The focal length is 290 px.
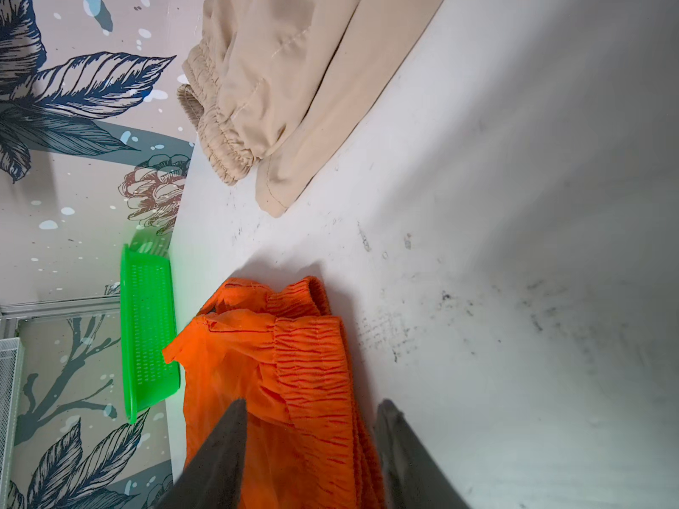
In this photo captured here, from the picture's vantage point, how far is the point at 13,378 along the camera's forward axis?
0.621 metres

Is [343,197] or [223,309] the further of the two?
[223,309]

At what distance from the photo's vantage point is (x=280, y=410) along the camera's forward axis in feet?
0.616

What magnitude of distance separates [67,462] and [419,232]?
39.80 inches

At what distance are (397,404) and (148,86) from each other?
0.547 m

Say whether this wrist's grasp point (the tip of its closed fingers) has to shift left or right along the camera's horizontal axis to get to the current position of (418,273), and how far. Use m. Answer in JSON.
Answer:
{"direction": "right", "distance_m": 0.052}

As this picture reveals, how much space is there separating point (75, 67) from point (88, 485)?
0.880 m

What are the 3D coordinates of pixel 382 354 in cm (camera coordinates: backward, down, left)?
(-17.9, 5.7, -2.5)

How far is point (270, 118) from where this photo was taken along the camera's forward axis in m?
0.215

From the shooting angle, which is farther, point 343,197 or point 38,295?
point 38,295

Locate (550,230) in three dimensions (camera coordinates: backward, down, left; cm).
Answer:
(-11.7, -0.8, -7.9)

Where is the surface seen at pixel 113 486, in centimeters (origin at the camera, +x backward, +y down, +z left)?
(-68.5, 55.9, 58.0)

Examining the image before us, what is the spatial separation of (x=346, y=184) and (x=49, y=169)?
0.613 meters

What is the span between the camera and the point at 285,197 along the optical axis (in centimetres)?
23.4

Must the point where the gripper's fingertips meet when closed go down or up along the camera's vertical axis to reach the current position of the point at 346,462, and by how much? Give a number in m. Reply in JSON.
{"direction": "down", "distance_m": 0.060}

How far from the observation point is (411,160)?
0.525ft

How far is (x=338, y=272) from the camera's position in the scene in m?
0.207

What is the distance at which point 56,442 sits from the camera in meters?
0.659

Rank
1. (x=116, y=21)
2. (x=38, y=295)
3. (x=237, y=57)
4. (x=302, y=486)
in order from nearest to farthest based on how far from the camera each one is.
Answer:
1. (x=302, y=486)
2. (x=237, y=57)
3. (x=116, y=21)
4. (x=38, y=295)

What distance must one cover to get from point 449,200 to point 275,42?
142mm

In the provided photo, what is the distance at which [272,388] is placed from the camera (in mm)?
190

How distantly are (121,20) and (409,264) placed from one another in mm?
492

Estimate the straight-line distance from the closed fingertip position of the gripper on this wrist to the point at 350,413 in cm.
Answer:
8.5

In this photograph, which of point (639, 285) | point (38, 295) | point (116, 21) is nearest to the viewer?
point (639, 285)

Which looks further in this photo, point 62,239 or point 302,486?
point 62,239

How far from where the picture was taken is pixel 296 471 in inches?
7.00

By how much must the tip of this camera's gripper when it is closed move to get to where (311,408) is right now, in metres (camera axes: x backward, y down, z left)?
(-0.083, 0.040, 0.007)
